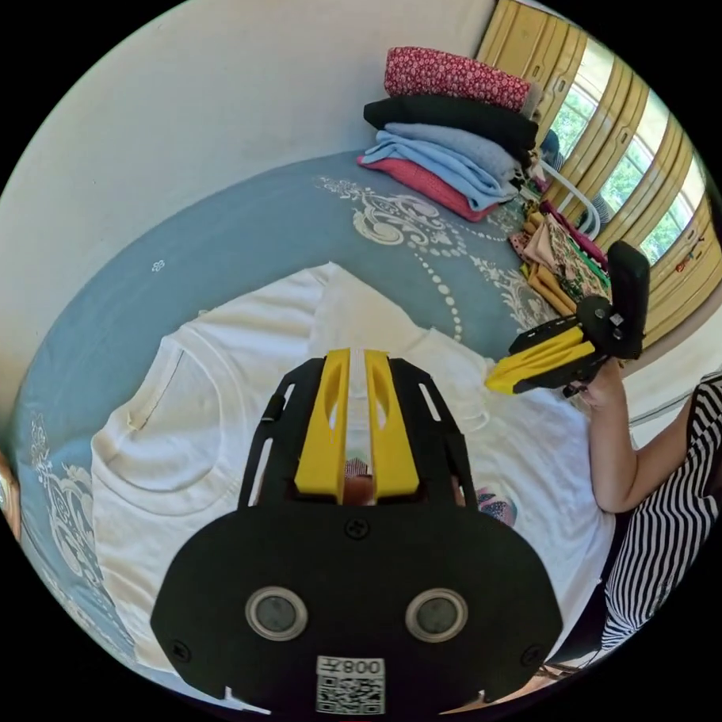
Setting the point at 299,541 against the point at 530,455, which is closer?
the point at 299,541

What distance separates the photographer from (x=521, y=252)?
401 millimetres

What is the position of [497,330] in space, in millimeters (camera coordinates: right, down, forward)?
(204, -45, 295)

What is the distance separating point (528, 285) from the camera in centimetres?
37.1

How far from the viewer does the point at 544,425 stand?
24.6 centimetres

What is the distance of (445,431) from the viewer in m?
0.078

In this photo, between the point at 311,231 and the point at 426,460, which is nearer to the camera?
the point at 426,460

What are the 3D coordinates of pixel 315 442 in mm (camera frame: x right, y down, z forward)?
(-16, 28, 73)

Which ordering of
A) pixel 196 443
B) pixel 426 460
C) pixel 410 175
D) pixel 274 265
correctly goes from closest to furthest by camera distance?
pixel 426 460 → pixel 196 443 → pixel 274 265 → pixel 410 175

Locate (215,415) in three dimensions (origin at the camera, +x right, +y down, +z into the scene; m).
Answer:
(-0.135, 0.051, 0.177)

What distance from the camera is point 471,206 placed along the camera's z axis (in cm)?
35.8

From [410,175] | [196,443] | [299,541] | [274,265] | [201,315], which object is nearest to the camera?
[299,541]

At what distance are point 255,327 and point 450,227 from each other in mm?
426

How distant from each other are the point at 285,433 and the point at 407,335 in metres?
0.200

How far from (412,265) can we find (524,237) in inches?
17.01

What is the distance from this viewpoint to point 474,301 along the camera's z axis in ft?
1.014

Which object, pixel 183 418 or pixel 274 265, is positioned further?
pixel 274 265

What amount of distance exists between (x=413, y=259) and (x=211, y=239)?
316 millimetres

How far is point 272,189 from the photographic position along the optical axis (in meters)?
0.341

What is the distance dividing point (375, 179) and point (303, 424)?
579 mm

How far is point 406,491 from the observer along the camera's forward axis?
6.1 centimetres

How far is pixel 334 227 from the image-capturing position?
319 millimetres

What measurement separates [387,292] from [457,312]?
0.104 metres
